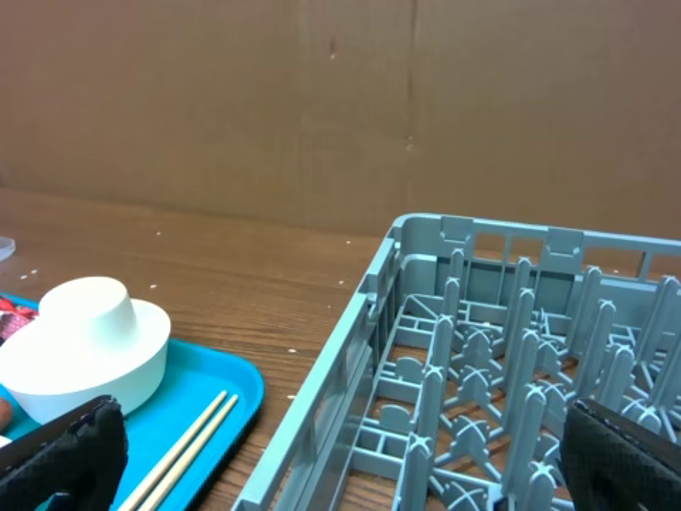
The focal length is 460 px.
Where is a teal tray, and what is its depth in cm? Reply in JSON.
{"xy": [206, 371], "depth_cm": 38.7}
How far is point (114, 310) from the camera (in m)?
0.322
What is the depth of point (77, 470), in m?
0.079
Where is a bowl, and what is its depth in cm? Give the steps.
Pixel: (85, 354)
Edge pixels: (40, 314), (142, 402)
Apparent span = √((142 - 40)² + (402 - 314)²) = 135 px
True span ≈ 9.4 cm
Distance = focal length × true span / apparent span = 460 × 9.4 / 135 = 32.0 cm
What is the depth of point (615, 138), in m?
0.506
